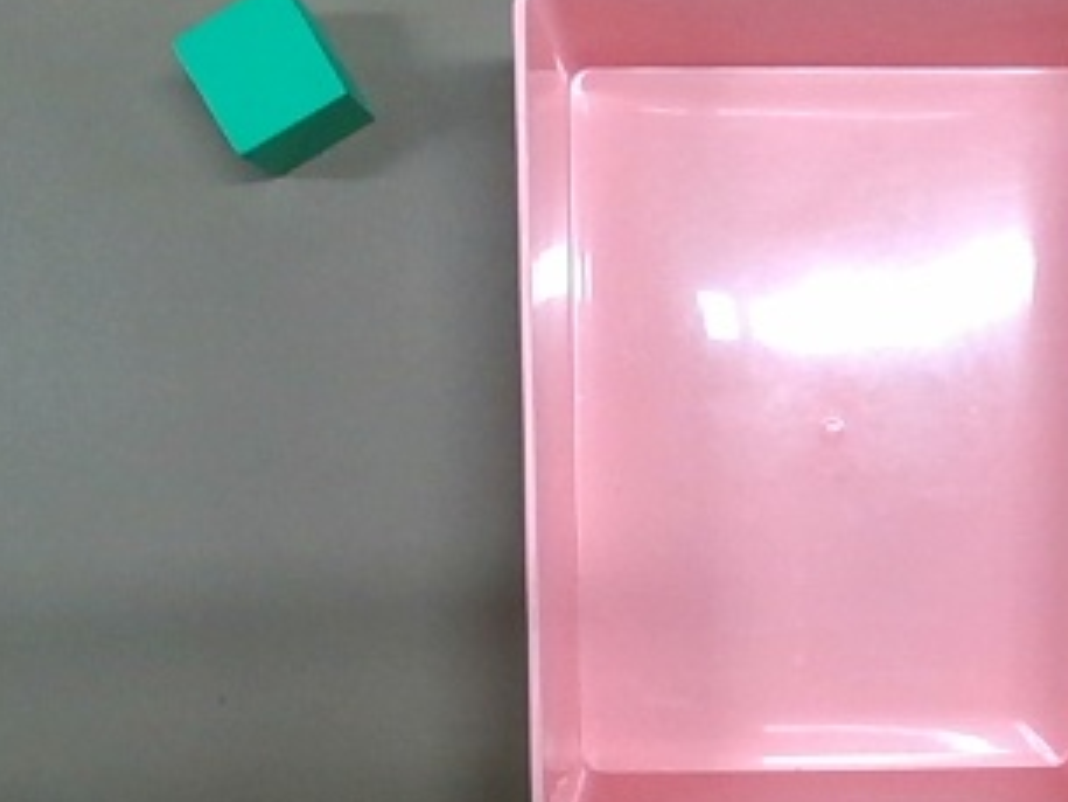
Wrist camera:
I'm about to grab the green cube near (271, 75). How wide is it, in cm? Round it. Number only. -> 5
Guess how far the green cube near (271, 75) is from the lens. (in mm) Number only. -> 502
